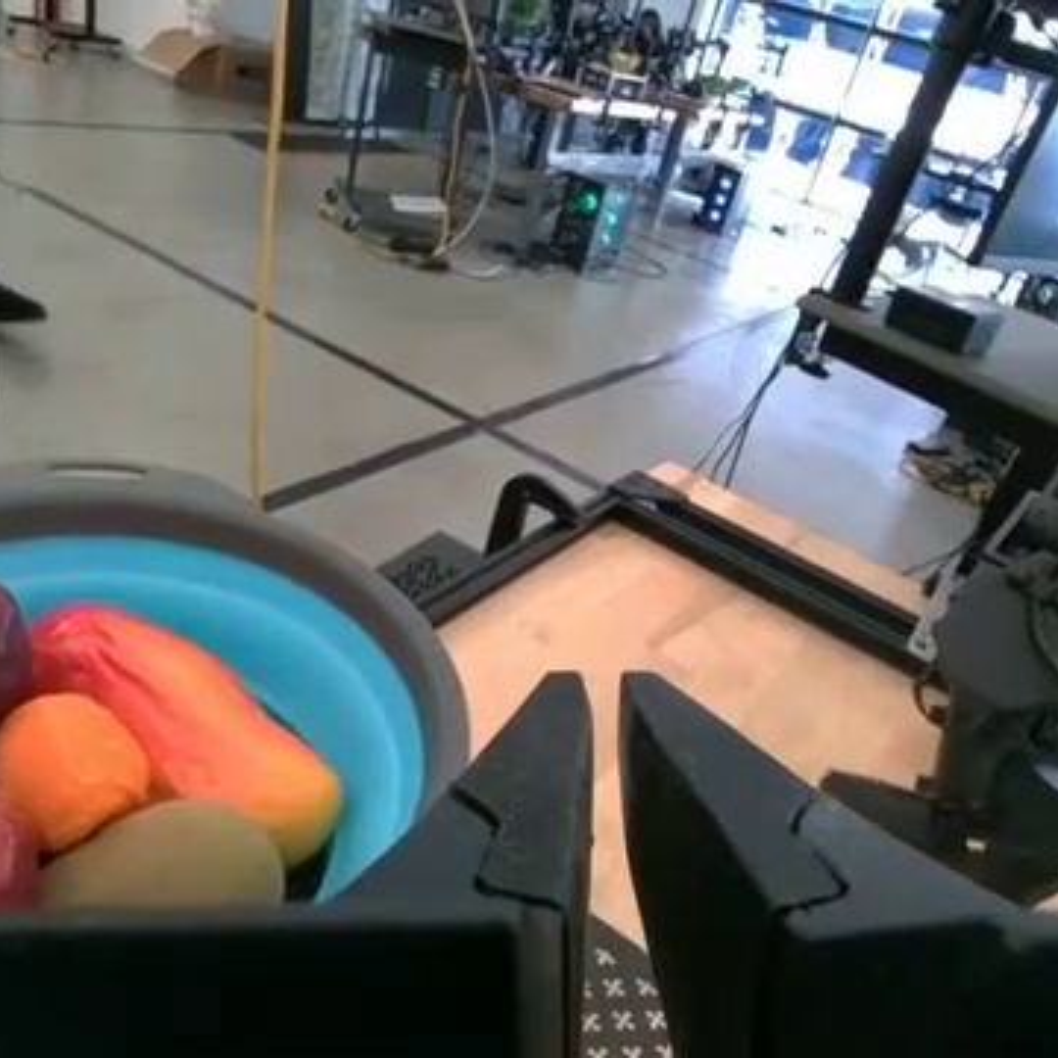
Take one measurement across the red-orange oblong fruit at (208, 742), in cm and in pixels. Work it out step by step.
Actual size ≈ 11.2 cm
Endpoints: (55, 611), (325, 842)
Size in pixels = √((325 − 55)² + (842 − 611)²) = 355 px
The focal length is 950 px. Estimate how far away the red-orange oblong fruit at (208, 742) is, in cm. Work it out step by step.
Distance from the camera = focal length × actual size / size in pixels = 950 × 11.2 / 355 = 30.0 cm
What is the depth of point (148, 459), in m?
2.494
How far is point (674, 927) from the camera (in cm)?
8.3
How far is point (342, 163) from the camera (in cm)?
593.3
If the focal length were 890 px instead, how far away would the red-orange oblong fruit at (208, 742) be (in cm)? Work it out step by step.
Distance from the camera = focal length × actual size / size in pixels = 890 × 11.2 / 355 = 28.1 cm
